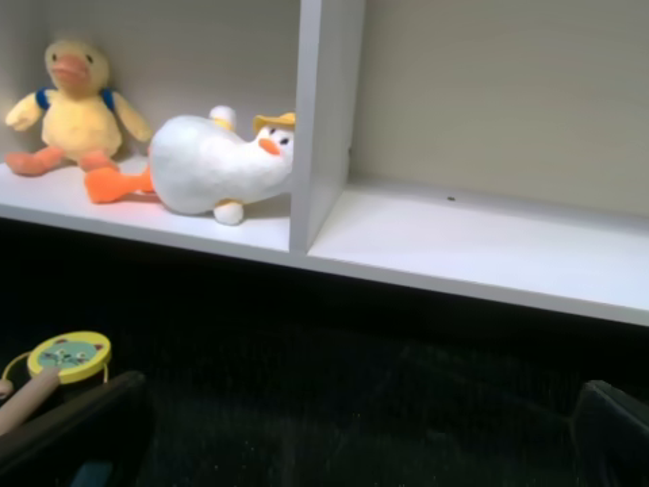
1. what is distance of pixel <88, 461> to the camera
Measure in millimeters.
78 mm.
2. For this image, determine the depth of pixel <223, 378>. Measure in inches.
13.1 in.
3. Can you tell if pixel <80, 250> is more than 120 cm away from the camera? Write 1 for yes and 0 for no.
0
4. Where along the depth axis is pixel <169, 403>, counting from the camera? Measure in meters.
0.311 m.
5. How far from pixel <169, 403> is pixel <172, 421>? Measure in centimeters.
1.6 cm.
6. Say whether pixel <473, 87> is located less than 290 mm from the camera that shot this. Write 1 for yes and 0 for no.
0
